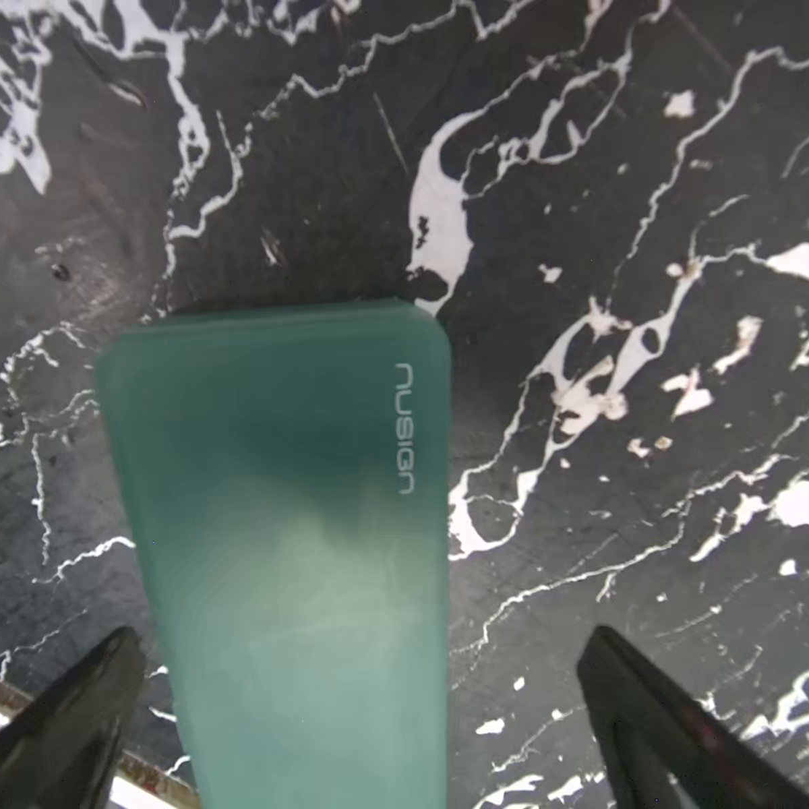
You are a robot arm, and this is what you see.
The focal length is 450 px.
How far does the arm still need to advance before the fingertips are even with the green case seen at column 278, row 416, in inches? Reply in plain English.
Projected onto the approach axis, the distance from the fingertips to the green case seen at column 278, row 416 comes to 0.5 in.
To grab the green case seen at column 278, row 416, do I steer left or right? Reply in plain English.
Relative to my fingers, the green case seen at column 278, row 416 is on my left.
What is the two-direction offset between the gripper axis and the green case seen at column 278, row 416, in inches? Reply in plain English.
The in-plane displacement from the gripper axis to the green case seen at column 278, row 416 amounts to 0.7 in to the left and 1.8 in up.
